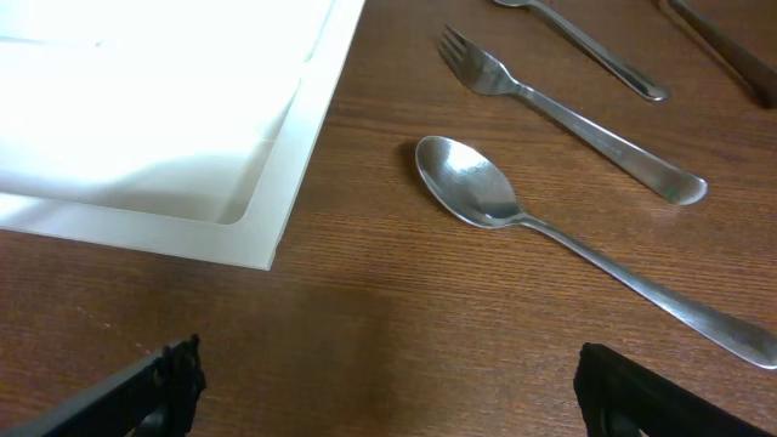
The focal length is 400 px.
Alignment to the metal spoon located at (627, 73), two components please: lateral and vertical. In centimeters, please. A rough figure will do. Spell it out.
right: seventeen centimetres / up: five centimetres
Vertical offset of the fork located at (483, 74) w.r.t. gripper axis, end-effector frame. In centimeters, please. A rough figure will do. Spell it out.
up: five centimetres
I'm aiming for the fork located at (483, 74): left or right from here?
right
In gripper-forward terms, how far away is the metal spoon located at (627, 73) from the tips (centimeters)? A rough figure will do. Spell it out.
twenty-two centimetres
